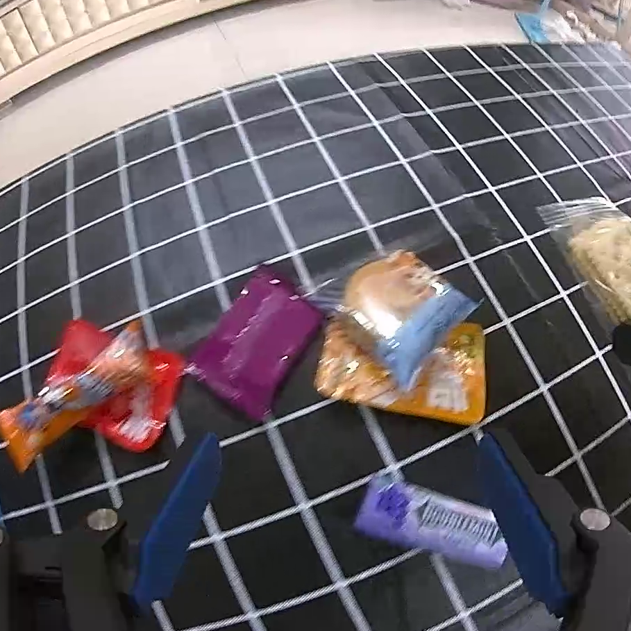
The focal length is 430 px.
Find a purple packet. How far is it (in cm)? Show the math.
Location: (268, 325)
Opposite edges: (219, 397), (297, 290)
Size in the image = √((297 − 219)² + (397 − 290)²) = 132 px
Physical size ≈ 7.6 cm
Distance from the camera = focal length × physical size / size in the image = 430 × 7.6 / 132 = 24.8 cm
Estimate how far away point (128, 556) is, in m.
0.064
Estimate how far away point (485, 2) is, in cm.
124.0
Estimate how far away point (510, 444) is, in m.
0.096
